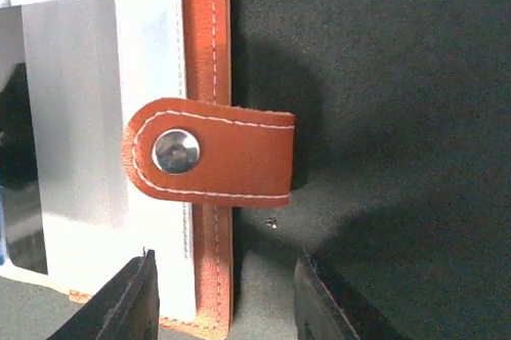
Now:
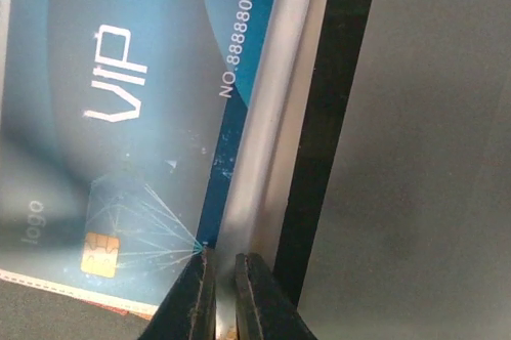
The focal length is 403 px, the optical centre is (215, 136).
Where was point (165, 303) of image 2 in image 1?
on the gripper
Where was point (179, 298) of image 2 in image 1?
on the gripper
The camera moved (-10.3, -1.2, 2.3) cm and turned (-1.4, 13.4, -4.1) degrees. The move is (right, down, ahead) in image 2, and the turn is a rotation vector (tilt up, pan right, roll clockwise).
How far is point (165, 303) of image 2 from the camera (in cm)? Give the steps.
Match in image 1: it moves with the camera, so can't triangulate
Estimated depth ≈ 6.9 cm
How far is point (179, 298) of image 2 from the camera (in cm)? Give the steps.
Match in image 1: it moves with the camera, so can't triangulate
Estimated depth ≈ 7.1 cm
